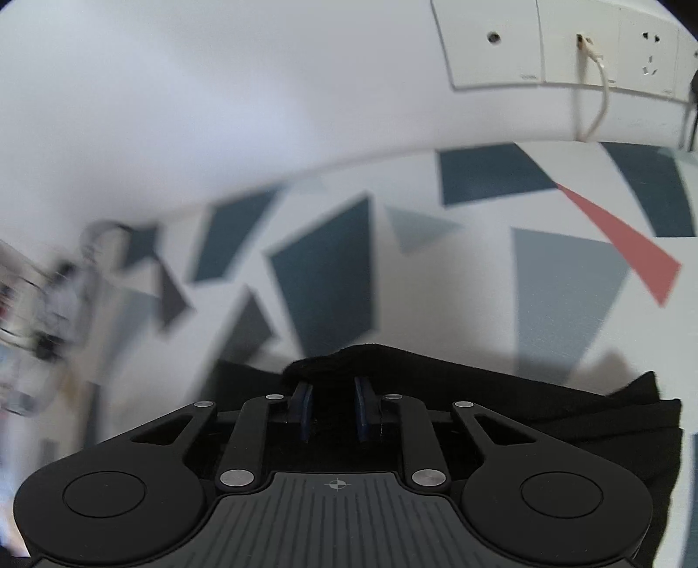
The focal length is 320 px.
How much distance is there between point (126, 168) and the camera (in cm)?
32.0

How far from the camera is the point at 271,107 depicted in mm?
256

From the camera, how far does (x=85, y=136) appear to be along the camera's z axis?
10.46 inches

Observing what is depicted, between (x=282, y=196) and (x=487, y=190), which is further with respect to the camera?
(x=282, y=196)

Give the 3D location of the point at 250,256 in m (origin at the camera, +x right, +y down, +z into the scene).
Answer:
(-0.077, -0.046, 0.303)

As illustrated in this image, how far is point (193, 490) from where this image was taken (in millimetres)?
50

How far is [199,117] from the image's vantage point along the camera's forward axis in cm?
26.4

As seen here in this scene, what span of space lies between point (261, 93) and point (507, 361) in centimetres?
28.8

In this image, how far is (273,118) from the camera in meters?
0.267

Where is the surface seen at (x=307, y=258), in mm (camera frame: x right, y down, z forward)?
(-21, -39, 275)

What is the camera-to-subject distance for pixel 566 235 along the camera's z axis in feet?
0.640

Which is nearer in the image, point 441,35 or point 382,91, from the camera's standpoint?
point 441,35

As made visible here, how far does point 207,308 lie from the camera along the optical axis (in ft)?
0.972

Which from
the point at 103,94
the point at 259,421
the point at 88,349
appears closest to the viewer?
the point at 259,421

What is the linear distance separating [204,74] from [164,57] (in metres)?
0.045

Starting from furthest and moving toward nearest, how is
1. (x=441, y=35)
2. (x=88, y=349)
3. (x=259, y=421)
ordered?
(x=88, y=349) > (x=441, y=35) > (x=259, y=421)

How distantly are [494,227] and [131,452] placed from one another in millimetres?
252

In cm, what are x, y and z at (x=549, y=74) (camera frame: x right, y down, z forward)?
(18.4, -19.4, 17.6)

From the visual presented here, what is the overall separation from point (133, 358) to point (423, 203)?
33.9 cm

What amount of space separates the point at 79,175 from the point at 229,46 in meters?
0.292

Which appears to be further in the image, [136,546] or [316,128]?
[316,128]

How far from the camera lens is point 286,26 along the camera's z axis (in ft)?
0.597

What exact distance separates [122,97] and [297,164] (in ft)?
0.679
